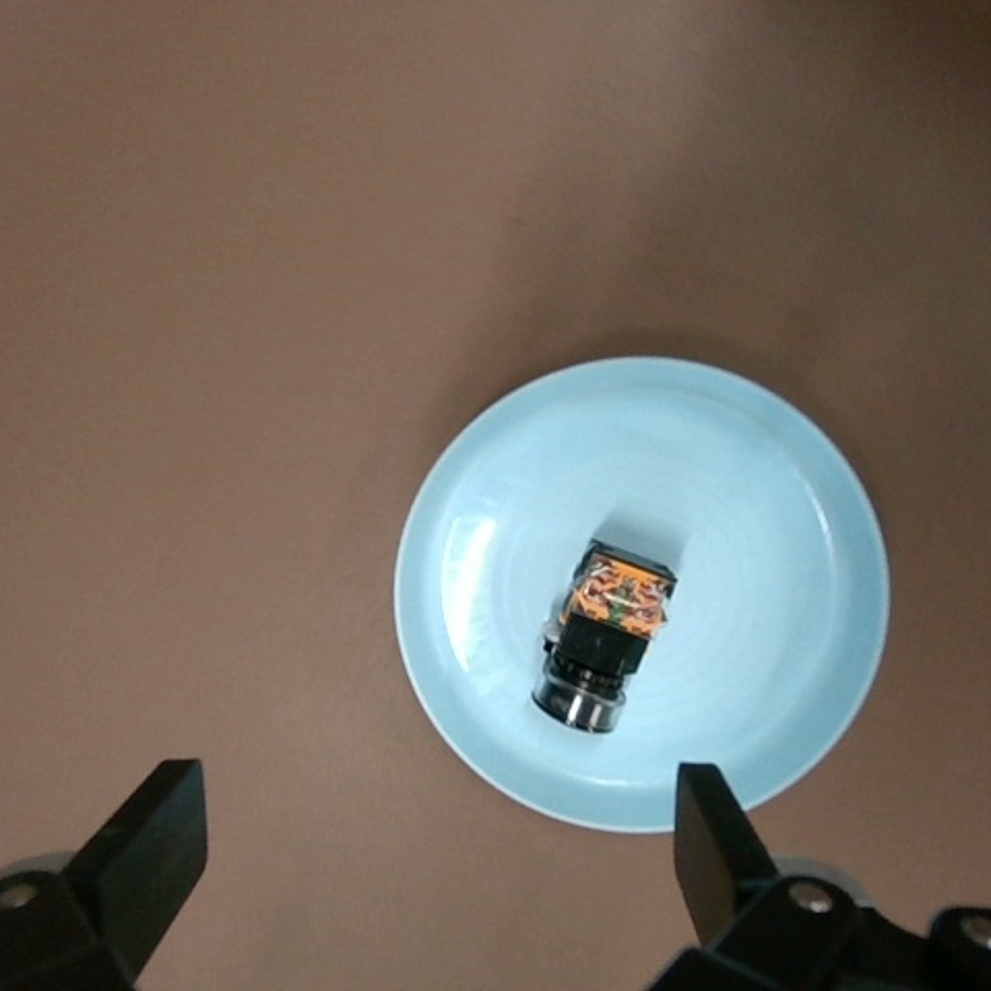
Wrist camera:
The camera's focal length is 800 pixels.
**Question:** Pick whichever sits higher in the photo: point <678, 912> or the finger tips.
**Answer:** the finger tips

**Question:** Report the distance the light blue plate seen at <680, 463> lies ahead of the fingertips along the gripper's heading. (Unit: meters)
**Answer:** 0.148

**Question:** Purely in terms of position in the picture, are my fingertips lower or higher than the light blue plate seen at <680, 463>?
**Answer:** lower

